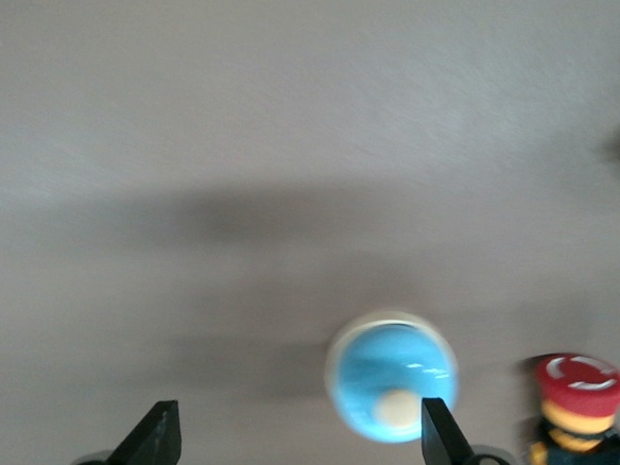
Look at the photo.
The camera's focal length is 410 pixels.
[request] Dragging the mouse pointer from the red stop button at column 583, row 384 to the glossy blue dome-shaped bell in this image, which way would it move, left or right?
[reply] left
[request] Would the left-right distance between the red stop button at column 583, row 384 and the glossy blue dome-shaped bell start shrinking if the red stop button at column 583, row 384 rolled toward the right of the picture?
[reply] no
